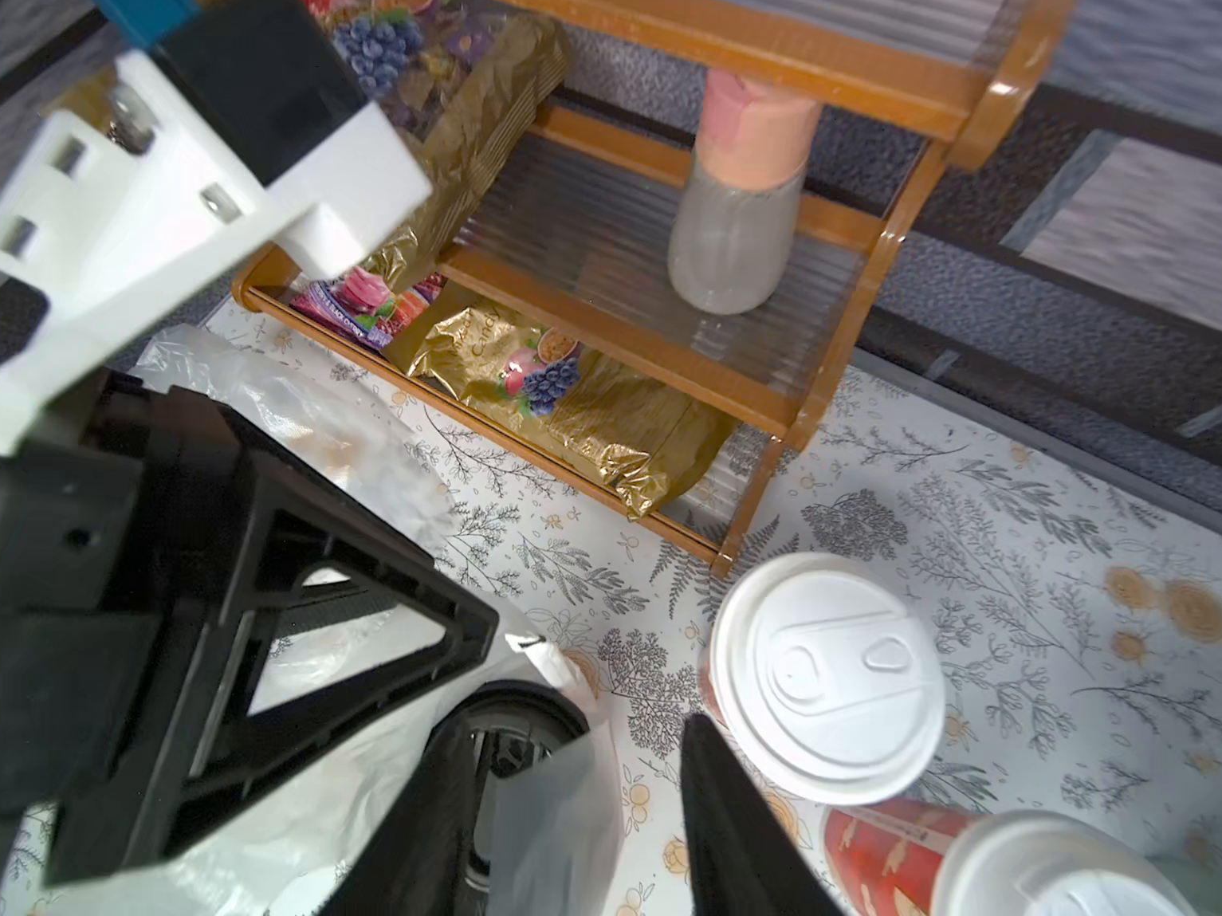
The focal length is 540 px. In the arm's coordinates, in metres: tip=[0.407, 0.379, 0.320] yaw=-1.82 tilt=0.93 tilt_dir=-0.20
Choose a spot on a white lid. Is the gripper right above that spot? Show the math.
White lid: at (826, 665)
Going straight down, the gripper lands at: (599, 733)
Error right in the picture ≈ 0.092 m
Error up in the picture ≈ 0.024 m
Picture right, in the arm's axes = (cos(yaw), sin(yaw)) = (cos(-1.82), sin(-1.82)) = (-0.247, -0.969)
Picture up, in the arm's axes = (-sin(yaw), cos(yaw)) = (0.969, -0.247)
Move = error right × picture right + error up × picture up = 0.092 × (-0.247, -0.969) + 0.024 × (0.969, -0.247) = (0.001, -0.095) m
Goal = tip + move = (0.407, 0.379) + (0.001, -0.095) = (0.408, 0.284) m
Length of the move = √(0.001² + (-0.095)²) = 0.095 m
Lined up (within 0.02 m)? 0.095 ≥ 0.02, so no
